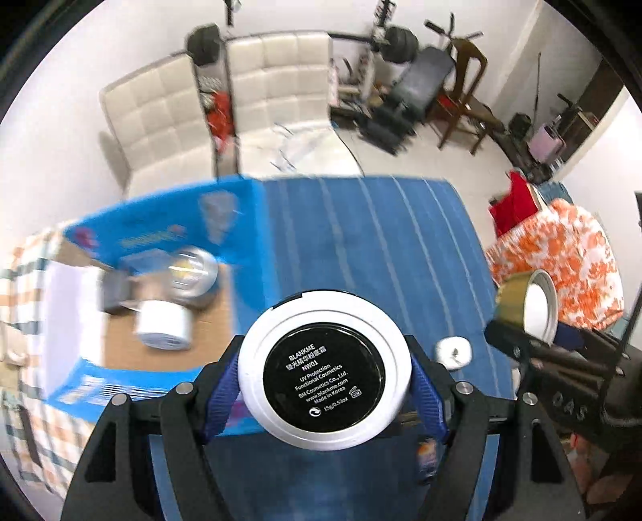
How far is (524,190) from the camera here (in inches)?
41.78

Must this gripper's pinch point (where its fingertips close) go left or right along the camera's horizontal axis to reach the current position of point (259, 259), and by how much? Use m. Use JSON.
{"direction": "left", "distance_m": 0.059}

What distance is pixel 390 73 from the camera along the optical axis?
1521mm

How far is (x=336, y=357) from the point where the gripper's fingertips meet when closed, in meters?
0.039

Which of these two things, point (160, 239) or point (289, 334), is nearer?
point (289, 334)

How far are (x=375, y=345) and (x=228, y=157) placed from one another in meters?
1.090

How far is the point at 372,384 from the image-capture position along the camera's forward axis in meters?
0.089

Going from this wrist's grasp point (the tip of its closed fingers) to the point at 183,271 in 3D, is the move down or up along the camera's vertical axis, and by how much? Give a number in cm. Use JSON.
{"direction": "up", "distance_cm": 3.5}

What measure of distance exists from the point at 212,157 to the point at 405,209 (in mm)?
770

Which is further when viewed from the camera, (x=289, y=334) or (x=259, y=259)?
(x=259, y=259)

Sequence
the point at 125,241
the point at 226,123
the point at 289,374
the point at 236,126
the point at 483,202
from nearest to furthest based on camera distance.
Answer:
the point at 289,374 < the point at 125,241 < the point at 236,126 < the point at 226,123 < the point at 483,202

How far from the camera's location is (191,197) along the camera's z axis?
0.262 metres

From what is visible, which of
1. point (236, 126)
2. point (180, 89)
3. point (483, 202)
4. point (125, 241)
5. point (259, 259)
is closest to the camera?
point (259, 259)

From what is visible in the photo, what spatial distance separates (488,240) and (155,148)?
1863 millimetres

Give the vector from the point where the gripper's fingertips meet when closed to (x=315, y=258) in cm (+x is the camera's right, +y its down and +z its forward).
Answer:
(-0.9, -5.4, 21.0)

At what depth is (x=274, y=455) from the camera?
0.235 meters

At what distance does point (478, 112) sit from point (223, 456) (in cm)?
217.8

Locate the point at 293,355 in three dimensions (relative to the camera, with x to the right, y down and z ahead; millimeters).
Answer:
(-11, 33, 92)

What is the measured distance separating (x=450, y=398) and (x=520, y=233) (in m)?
0.744

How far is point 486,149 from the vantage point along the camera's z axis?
1754 millimetres

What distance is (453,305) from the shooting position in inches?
13.16

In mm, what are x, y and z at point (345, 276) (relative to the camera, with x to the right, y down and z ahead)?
(31, 7, 334)

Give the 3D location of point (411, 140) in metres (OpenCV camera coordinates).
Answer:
(0.674, -1.009, 1.597)

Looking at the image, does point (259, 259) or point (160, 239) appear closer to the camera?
point (259, 259)

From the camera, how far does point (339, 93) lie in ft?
5.397

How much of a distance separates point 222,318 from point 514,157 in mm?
2740

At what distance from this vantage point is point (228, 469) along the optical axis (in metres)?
0.219
